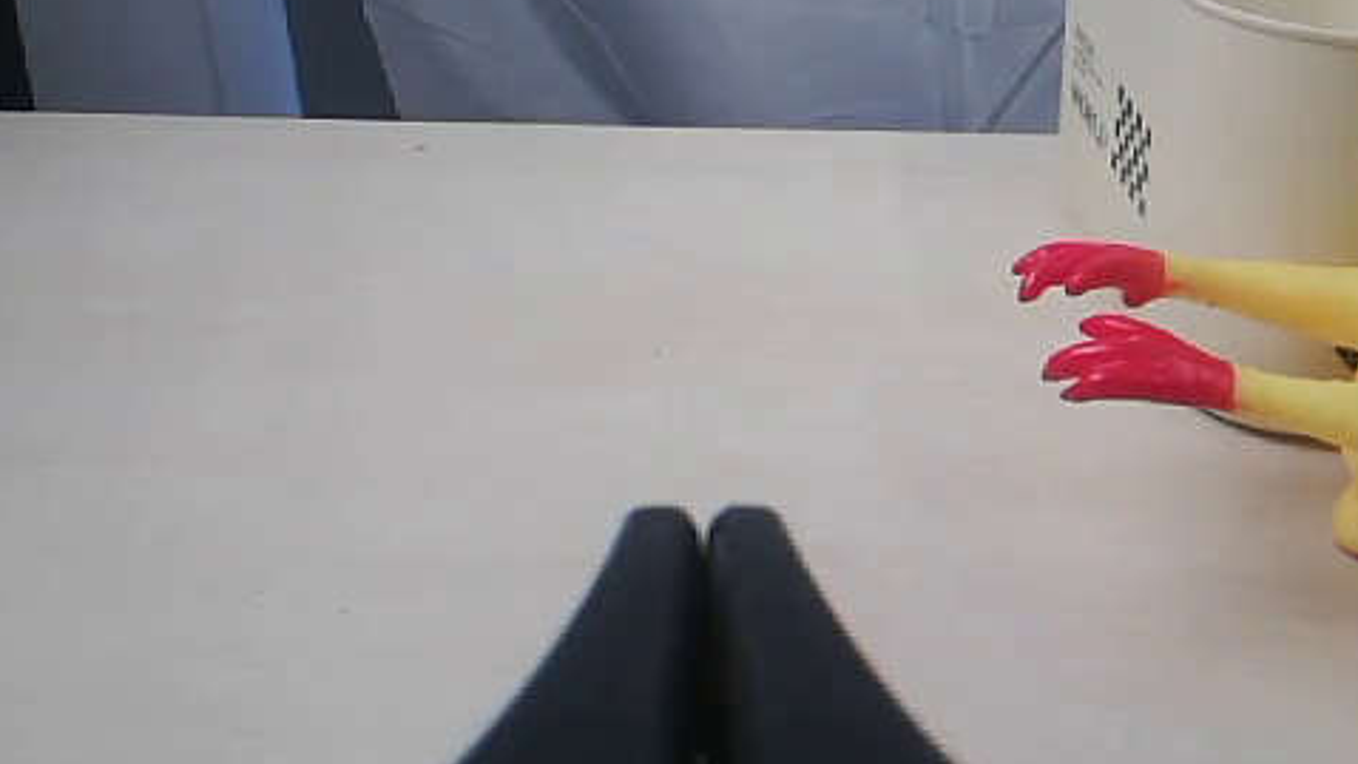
### Teleop here, how wide is the red feet at (1129, 359) so I can set the jaws? Measure in meters. Just the number.
0.020

